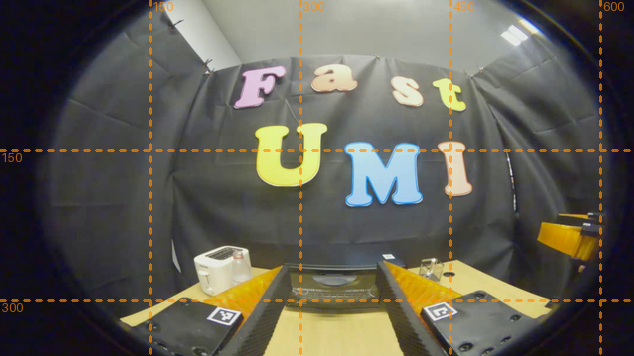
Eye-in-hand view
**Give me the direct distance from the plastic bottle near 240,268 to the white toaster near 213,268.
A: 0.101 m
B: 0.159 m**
A

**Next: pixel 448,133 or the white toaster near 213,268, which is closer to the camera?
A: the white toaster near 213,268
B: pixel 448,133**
A

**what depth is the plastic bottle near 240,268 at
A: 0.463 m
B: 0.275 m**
A

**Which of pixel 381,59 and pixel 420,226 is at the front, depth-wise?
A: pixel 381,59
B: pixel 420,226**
B

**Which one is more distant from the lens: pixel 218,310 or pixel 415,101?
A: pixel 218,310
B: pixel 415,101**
B

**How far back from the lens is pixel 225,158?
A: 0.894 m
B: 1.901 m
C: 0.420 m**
A

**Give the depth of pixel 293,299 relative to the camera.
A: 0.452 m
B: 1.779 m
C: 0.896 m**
A

